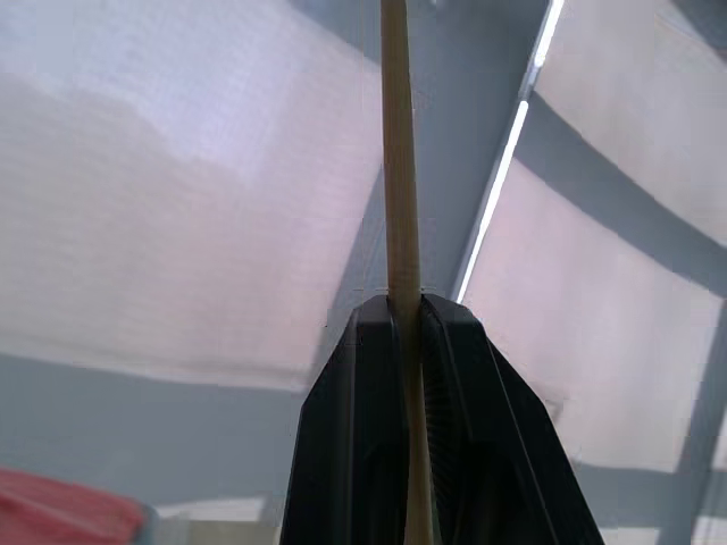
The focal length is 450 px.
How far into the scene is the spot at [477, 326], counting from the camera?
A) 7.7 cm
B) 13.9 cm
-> A) 7.7 cm
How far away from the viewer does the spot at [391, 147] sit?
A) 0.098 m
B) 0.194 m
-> A) 0.098 m
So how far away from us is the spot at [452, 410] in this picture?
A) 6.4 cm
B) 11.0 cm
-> A) 6.4 cm
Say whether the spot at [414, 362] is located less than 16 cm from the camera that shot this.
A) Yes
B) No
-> A) Yes
